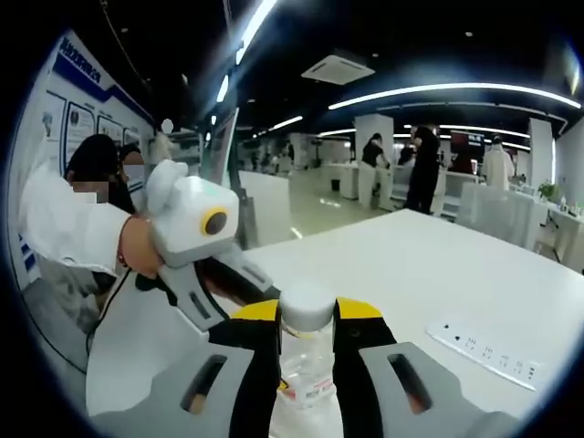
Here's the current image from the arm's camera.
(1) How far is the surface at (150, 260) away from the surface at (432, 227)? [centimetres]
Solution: 81.0 centimetres
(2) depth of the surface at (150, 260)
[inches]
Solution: 5.3 inches
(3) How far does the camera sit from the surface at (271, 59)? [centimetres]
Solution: 245.5 centimetres
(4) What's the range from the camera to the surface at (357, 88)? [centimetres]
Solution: 368.8 centimetres
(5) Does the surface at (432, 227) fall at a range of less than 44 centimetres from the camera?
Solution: No
